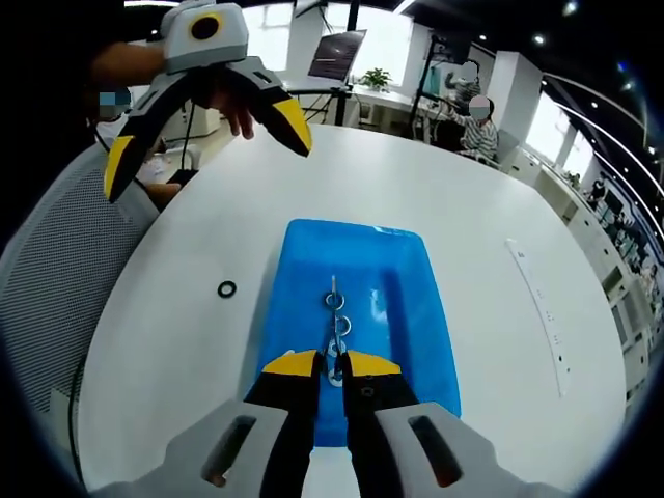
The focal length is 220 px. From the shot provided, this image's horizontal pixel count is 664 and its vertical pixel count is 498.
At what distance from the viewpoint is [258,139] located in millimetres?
463

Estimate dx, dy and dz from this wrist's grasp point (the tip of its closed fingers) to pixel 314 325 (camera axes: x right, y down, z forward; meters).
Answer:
(-0.020, -0.001, 0.053)

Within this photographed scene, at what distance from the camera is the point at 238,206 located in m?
0.275

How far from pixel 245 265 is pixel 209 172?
0.804 ft

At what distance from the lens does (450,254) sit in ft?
0.865

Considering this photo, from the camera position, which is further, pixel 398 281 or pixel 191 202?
pixel 191 202

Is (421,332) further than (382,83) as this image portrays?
No

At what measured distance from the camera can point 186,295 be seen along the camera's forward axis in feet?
0.583

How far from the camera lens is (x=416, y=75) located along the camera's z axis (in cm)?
274.6

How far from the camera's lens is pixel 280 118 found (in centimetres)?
12.8

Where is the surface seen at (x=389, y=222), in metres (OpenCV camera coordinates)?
(0.076, -0.043, 0.290)

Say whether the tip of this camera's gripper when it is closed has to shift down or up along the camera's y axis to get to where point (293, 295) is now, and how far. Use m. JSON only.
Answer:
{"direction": "up", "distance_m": 0.024}

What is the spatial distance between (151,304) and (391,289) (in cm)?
24.7

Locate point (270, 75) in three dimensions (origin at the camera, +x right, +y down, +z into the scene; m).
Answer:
(-0.054, -0.153, 0.135)

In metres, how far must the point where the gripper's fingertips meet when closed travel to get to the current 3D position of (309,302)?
0.075

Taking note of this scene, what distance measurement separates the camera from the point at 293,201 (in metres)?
0.295

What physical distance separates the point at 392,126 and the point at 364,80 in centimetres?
80.7

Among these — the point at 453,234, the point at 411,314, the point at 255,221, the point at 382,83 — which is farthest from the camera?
the point at 382,83

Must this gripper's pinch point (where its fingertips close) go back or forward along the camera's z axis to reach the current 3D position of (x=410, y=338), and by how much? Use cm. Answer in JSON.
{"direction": "forward", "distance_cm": 4.4}

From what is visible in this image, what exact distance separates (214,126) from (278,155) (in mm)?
3308

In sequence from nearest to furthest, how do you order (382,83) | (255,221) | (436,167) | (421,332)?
(421,332), (255,221), (436,167), (382,83)

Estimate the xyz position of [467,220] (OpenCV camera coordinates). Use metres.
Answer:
(0.233, -0.058, 0.329)

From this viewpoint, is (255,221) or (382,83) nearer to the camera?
(255,221)

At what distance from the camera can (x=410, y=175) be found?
40.8cm

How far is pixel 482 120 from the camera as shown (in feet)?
4.524

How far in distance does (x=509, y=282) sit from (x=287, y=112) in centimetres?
34.1

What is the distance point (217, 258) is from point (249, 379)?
13.2 centimetres
